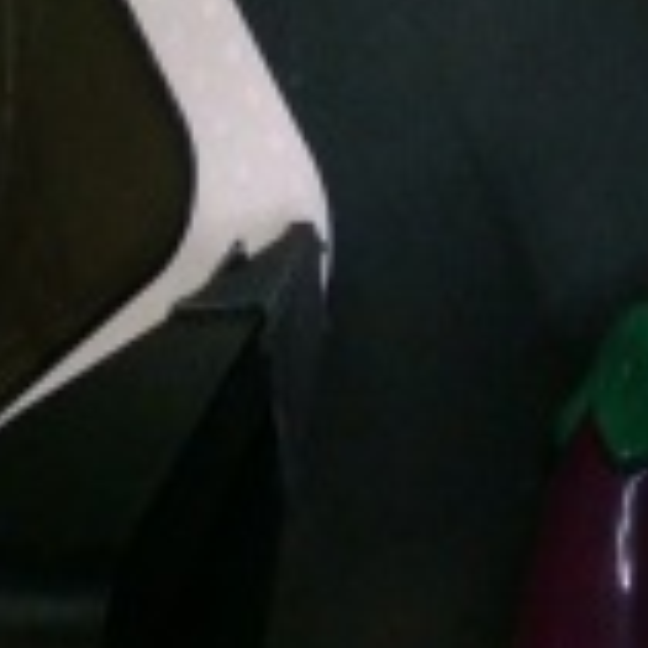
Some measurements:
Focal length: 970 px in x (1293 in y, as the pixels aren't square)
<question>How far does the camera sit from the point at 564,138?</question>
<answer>Approximately 0.170 m.</answer>
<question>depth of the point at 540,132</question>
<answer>Approximately 0.170 m.</answer>
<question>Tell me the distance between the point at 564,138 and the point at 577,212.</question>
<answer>Approximately 0.010 m.</answer>
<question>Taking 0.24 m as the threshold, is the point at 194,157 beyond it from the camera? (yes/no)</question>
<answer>No.</answer>
